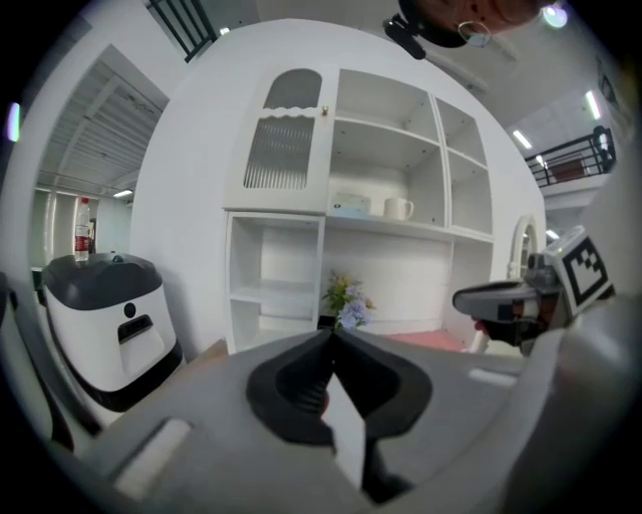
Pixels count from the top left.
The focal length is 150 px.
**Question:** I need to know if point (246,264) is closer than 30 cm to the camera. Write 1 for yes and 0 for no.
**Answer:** 0

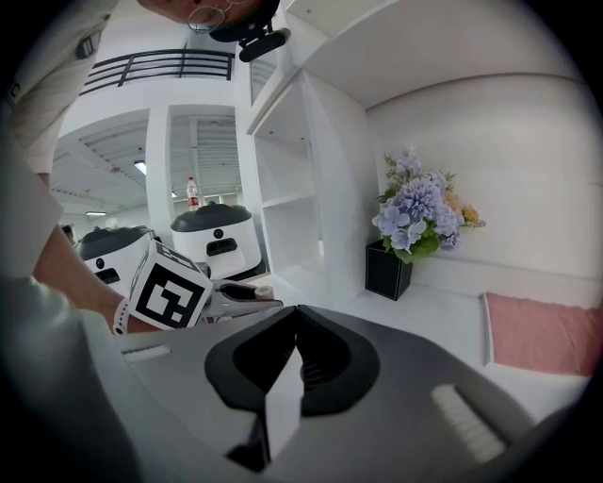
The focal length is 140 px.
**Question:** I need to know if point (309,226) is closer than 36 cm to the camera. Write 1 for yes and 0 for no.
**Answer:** 0

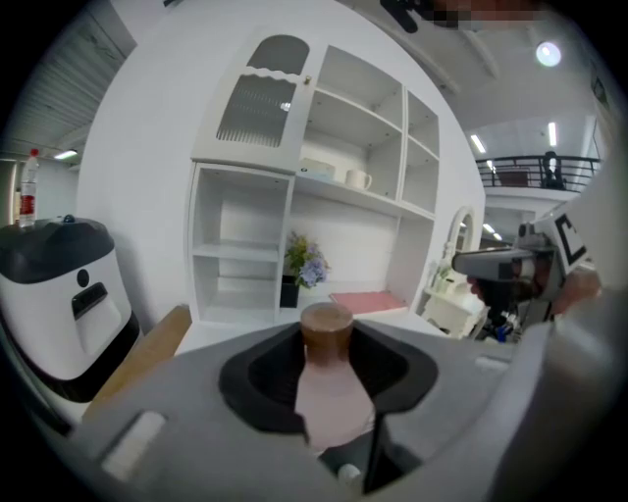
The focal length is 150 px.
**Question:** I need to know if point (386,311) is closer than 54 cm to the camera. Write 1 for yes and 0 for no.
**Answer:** 0

